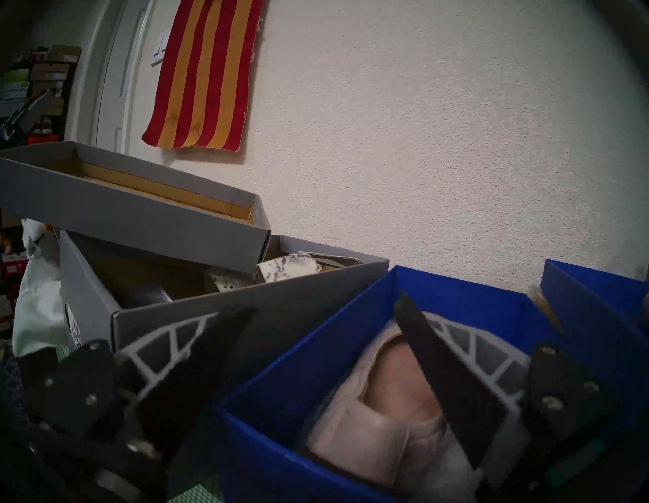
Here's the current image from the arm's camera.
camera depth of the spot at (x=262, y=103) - 0.460m
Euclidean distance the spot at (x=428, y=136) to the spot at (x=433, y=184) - 0.070m
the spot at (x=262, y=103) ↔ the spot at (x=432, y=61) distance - 0.311m
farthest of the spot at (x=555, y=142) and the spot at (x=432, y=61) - The spot at (x=432, y=61)
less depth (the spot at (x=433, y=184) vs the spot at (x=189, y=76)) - The spot at (x=433, y=184)
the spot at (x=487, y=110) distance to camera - 0.294m
